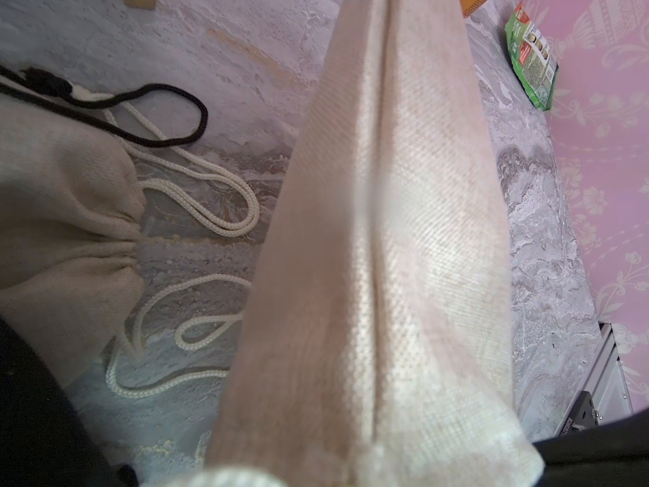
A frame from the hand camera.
- What forward advance puts the fingertips level with the braided white drawstring seen at (227, 229)? No need to be exact.
- 12 cm
- In the left-right direction, how far is the braided white drawstring seen at (227, 229) from the fingers? No need to be exact.
- left 9 cm
- Where is the braided white drawstring seen at (227, 229) vertically relative to where my hand is pointing, in the wrist camera image? No need to be exact.
- up 2 cm
